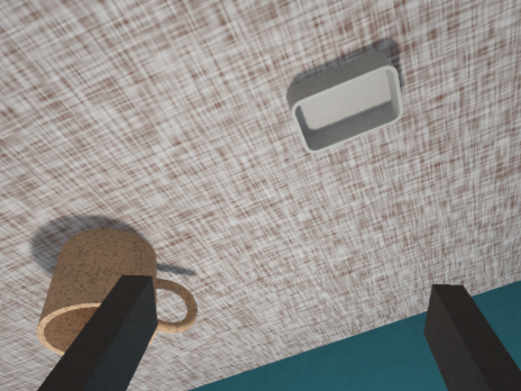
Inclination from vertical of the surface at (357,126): 0 degrees
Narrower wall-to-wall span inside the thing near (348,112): 0.045m
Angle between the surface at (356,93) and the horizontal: 0 degrees
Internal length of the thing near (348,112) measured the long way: 0.074m
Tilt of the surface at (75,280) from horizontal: 88 degrees
